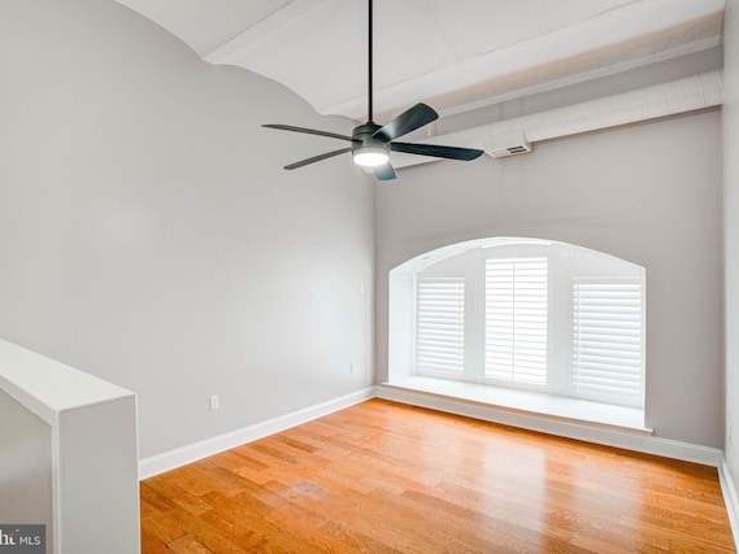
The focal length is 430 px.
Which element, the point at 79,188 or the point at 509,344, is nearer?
the point at 79,188

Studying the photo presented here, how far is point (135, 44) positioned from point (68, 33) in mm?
439

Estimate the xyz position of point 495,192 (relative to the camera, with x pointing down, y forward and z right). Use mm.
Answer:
(-892, 4540, 1333)

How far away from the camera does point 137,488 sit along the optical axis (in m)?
1.08

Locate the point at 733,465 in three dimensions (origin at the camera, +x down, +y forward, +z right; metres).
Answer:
(1.23, 2.80, 2.37)

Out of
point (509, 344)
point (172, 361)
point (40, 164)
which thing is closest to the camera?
point (40, 164)

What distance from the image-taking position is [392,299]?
5.49m

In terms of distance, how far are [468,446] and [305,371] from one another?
180 cm

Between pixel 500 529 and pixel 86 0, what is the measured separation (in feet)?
14.5

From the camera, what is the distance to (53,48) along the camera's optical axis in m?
2.85

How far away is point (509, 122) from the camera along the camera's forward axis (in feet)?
13.5

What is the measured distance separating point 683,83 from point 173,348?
451 centimetres

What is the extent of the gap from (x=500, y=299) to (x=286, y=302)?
2.58 metres

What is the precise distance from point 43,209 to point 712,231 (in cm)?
490

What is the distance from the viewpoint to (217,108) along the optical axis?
3.77 meters

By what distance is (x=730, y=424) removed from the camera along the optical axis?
2.95 metres

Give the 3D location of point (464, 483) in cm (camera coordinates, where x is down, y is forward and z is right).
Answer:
(151, 315, 70)

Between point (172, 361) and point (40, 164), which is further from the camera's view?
point (172, 361)

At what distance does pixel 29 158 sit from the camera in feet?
8.99

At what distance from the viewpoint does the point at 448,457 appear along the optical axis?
3624 mm

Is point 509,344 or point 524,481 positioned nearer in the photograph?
point 524,481

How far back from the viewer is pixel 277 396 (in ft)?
14.0

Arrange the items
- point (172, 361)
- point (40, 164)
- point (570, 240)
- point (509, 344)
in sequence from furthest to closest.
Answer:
point (509, 344) → point (570, 240) → point (172, 361) → point (40, 164)
